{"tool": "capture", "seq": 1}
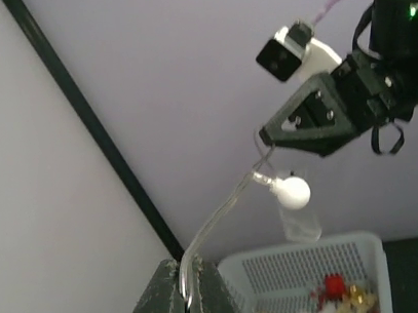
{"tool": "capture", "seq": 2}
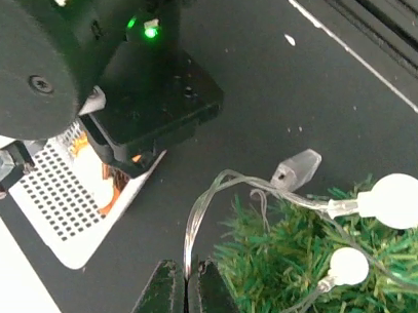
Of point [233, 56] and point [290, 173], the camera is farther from point [233, 56].
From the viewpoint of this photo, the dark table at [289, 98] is 44.5 cm away.
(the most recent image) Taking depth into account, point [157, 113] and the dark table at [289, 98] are 27.4 cm apart.
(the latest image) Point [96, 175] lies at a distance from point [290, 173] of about 32.8 cm.
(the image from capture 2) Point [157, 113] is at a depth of 19.9 cm.
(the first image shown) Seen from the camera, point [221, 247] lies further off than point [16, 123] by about 28.4 cm.
